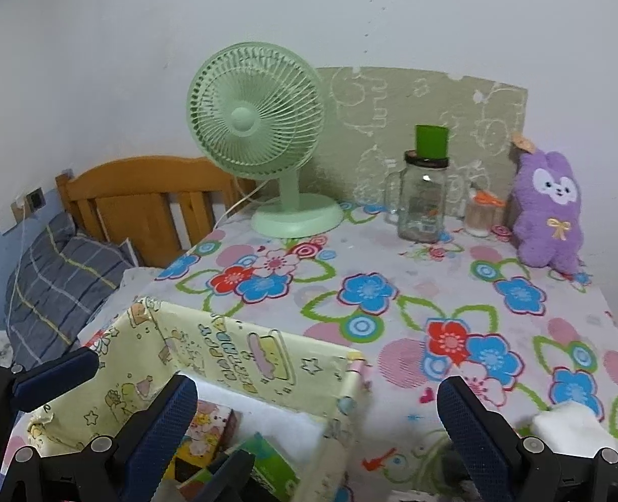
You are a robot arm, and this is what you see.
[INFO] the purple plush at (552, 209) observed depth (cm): 38.6
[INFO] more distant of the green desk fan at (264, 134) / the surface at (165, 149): surface at (165, 149)
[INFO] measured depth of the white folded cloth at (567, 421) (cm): 14.9
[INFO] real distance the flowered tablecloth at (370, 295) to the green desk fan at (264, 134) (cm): 26.0
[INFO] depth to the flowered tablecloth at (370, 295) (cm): 38.1
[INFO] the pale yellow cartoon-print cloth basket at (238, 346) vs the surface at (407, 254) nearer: pale yellow cartoon-print cloth basket at (238, 346)
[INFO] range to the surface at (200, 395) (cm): 25.2
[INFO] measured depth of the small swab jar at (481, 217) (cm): 48.4
